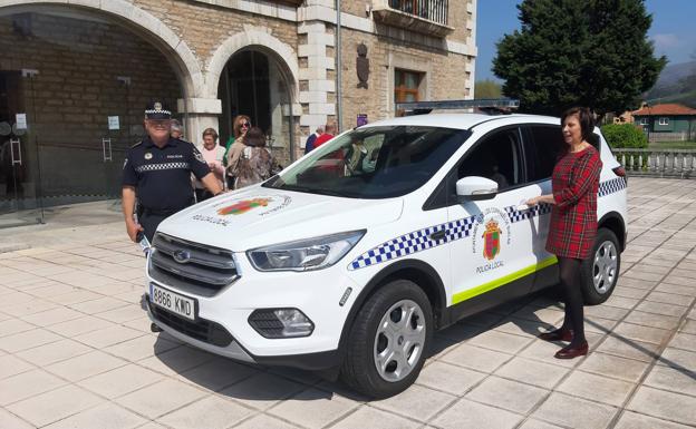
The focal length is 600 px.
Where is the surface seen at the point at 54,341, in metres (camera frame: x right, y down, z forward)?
(-2.27, 0.98, 4.64)

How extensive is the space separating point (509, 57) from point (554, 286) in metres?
24.0

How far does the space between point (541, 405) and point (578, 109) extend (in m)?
2.05

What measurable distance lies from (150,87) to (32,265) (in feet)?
26.3

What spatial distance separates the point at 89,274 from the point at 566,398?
523 centimetres

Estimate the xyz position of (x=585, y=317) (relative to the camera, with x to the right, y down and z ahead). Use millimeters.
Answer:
(2014, 872, 5102)

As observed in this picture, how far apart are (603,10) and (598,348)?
25676mm

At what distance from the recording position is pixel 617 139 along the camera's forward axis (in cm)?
1961

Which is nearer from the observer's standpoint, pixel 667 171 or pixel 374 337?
pixel 374 337

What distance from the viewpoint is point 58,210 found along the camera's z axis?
1142 cm

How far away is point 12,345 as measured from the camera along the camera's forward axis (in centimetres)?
454

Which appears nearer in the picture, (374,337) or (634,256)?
(374,337)

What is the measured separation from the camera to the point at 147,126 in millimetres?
4477

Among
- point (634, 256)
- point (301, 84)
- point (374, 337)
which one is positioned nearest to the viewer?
point (374, 337)

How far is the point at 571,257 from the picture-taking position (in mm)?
4234

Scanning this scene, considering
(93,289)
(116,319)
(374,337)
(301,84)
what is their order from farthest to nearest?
(301,84)
(93,289)
(116,319)
(374,337)

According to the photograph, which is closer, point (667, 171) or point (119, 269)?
point (119, 269)

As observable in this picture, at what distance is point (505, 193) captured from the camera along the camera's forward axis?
4379 millimetres

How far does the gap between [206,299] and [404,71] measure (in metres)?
14.3

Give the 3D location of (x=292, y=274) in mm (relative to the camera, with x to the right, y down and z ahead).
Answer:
(-293, 320, 3188)

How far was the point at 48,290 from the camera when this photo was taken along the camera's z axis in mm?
6070

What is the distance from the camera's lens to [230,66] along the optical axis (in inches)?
559

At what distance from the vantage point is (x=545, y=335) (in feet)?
15.0
